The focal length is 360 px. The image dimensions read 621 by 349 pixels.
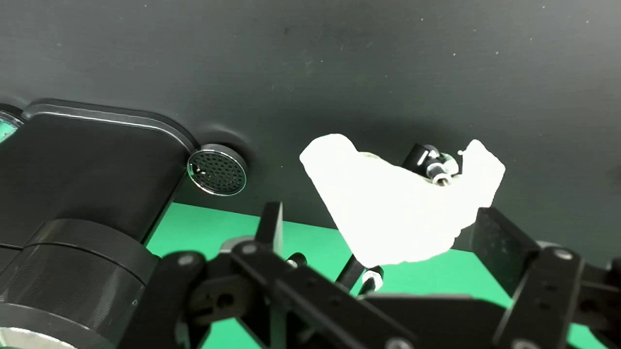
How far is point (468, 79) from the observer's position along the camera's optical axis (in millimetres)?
424

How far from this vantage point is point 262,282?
98 millimetres

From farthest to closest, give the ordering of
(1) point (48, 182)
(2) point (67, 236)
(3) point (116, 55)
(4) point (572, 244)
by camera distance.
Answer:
(4) point (572, 244) > (3) point (116, 55) > (1) point (48, 182) > (2) point (67, 236)

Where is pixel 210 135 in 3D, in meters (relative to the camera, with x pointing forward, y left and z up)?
(0.529, 0.152, 0.060)

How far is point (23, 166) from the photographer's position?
0.445m

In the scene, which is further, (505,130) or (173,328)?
(505,130)

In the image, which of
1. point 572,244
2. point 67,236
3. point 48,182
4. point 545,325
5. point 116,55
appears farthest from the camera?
point 572,244

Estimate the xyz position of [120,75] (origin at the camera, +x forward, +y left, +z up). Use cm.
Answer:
(47.9, 25.8, 13.5)

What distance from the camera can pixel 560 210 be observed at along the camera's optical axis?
54.6 cm

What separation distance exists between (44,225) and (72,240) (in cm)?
5.7

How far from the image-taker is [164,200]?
477 millimetres

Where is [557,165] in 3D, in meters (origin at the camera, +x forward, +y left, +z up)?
(0.492, -0.338, 0.015)

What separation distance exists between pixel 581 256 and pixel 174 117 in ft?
2.306

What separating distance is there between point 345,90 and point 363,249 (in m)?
0.212

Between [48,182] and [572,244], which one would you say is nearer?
[48,182]

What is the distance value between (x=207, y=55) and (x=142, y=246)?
240 mm

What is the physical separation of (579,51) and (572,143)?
0.430ft

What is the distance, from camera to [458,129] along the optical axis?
47.1cm

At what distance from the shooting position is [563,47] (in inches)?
15.26

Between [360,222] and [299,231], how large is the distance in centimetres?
31.5

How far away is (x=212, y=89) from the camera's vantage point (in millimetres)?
475

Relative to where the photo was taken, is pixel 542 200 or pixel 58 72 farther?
pixel 542 200

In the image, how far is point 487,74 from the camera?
0.417 m
